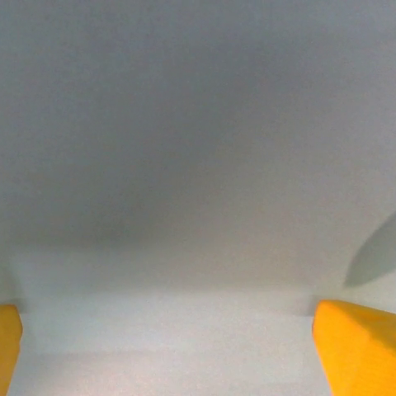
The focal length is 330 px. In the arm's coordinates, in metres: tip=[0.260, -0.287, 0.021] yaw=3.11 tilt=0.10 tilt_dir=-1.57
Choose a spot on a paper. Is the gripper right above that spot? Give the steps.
Paper: at (156, 165)
Spot straight below the gripper: (164, 307)
Error right in the image: about -0.001 m
Error up in the image: about 0.045 m
Image right, in the arm's axes = (cos(yaw), sin(yaw)) = (cos(3.11), sin(3.11)) = (-1.000, 0.032)
Image up, in the arm's axes = (-sin(yaw), cos(yaw)) = (-0.032, -1.000)
Move = error right * image right + error up * image up = -0.001 * (-1.000, 0.032) + 0.045 * (-0.032, -1.000) = (0.000, -0.045) m
Goal = tip + move = (0.260, -0.287) + (0.000, -0.045) = (0.260, -0.332) m
Distance to move = sqrt(0.000^2 + (-0.045)^2) = 0.045 m
Lined up (within 0.02 m)? 0.045 >= 0.02, so no
